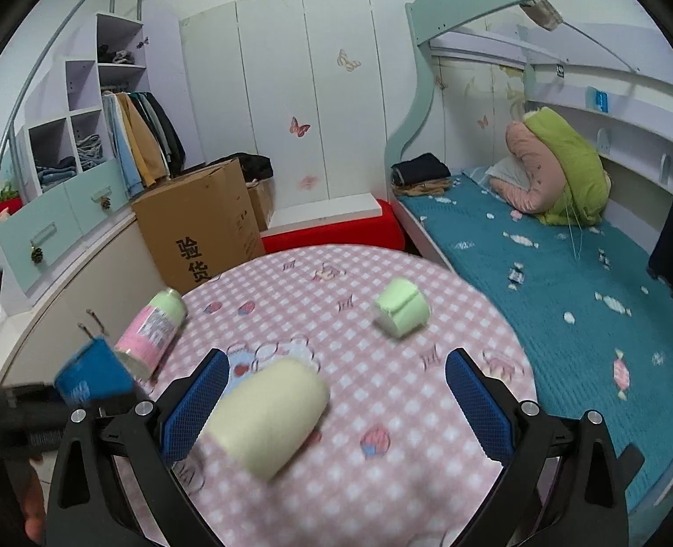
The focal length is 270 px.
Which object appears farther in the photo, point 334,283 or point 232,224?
point 232,224

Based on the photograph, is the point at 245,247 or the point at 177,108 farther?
the point at 177,108

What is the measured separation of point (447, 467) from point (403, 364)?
12.7 cm

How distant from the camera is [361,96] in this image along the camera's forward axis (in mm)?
1363

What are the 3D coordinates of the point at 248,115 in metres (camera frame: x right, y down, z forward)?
(-0.527, -0.945, 1.364)

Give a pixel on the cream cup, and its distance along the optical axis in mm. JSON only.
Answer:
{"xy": [269, 418], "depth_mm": 179}

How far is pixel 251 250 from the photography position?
3.910ft

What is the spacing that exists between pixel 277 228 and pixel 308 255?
3.347 feet

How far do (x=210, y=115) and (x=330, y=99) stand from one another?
73.7 centimetres

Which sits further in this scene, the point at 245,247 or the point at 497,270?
the point at 245,247

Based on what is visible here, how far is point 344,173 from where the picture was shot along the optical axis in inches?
64.53

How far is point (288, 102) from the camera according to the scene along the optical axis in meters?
1.35

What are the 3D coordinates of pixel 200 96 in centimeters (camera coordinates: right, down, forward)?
(-83.4, -108.4, 123.5)

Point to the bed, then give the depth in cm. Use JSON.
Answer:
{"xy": [557, 273], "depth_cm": 73.3}

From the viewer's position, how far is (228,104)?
130.1 cm

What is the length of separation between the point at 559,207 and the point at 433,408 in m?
1.30

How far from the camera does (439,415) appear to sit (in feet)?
0.72

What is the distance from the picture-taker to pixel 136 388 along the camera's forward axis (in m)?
0.16

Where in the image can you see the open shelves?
(82, 119)

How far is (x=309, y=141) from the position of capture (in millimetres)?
1505
